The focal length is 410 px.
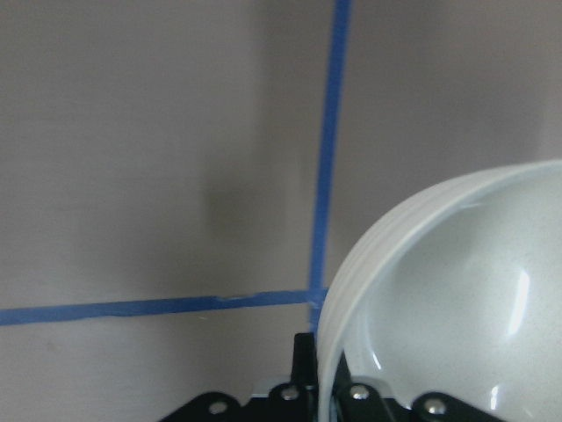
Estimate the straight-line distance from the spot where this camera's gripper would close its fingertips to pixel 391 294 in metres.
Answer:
0.057

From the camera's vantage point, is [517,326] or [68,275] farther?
[68,275]

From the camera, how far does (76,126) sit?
0.214 meters

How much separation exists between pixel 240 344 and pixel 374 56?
19.7 centimetres

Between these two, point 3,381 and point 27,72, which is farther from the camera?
point 3,381

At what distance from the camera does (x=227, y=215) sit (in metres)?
0.244

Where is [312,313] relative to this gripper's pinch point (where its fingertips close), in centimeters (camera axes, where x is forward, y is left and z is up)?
(11.2, -0.7, -1.0)

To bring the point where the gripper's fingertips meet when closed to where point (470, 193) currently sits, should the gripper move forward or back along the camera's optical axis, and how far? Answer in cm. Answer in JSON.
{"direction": "back", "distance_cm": 1.8}

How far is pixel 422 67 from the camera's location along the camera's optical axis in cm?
24.7

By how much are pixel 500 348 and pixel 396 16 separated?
19.0cm

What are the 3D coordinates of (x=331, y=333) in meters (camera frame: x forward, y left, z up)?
(0.129, -0.015, -0.038)

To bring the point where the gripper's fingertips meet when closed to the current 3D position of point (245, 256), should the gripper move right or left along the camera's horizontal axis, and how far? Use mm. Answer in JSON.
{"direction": "left", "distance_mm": 36}

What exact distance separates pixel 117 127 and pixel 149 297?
0.330ft

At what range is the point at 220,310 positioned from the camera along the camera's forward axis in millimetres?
257

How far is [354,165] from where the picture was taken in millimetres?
254

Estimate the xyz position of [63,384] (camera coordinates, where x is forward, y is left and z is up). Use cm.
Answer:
(24.8, 13.4, -10.5)

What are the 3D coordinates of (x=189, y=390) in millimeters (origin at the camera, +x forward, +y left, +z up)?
(266, 62, -116)

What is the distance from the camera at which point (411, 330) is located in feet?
0.665

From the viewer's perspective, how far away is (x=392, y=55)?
0.242 metres

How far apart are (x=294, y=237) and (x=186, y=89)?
0.354 ft

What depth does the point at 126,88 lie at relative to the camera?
215 mm

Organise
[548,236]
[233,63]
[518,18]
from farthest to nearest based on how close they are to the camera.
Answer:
[518,18] > [233,63] > [548,236]

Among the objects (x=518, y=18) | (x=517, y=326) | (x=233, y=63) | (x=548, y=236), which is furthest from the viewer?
(x=518, y=18)

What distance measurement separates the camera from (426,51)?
0.245 m

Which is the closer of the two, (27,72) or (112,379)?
(27,72)

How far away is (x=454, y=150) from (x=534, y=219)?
9.9cm
